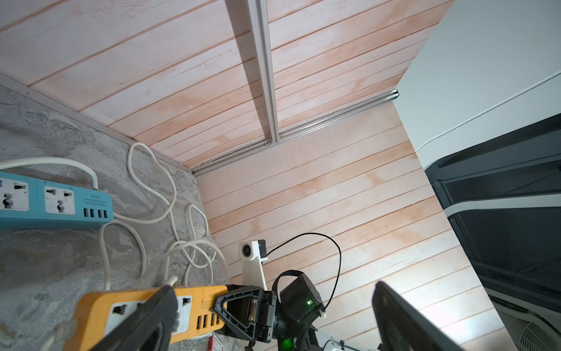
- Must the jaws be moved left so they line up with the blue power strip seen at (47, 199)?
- yes
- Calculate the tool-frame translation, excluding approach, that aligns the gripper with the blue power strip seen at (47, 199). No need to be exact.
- left: 29 cm; down: 4 cm
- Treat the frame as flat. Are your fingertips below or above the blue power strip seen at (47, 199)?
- below
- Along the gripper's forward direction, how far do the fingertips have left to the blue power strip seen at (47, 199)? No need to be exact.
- 15 cm
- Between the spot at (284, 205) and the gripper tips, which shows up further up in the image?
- the spot at (284, 205)
